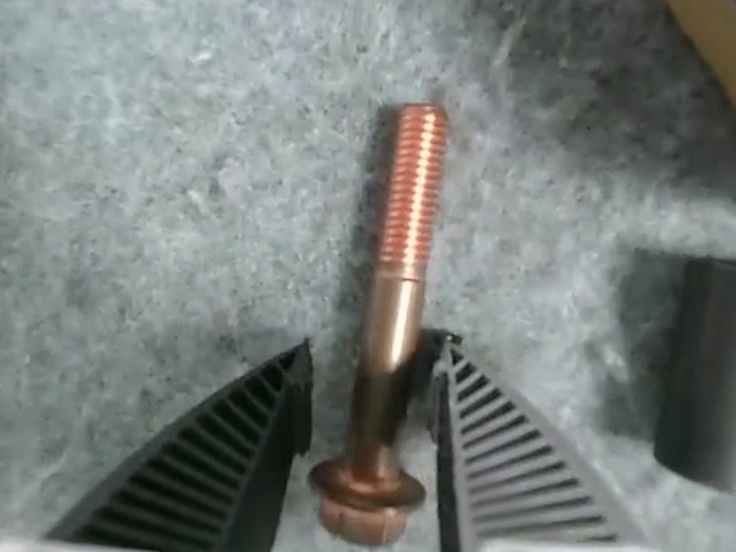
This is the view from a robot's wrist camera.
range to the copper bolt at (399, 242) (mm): 111
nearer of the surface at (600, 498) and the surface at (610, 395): surface at (600, 498)
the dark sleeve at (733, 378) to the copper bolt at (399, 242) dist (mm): 52
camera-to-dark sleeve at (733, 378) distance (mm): 101
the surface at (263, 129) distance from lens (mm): 118
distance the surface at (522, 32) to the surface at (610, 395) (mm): 62
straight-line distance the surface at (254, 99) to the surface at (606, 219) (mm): 63
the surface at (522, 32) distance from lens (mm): 111
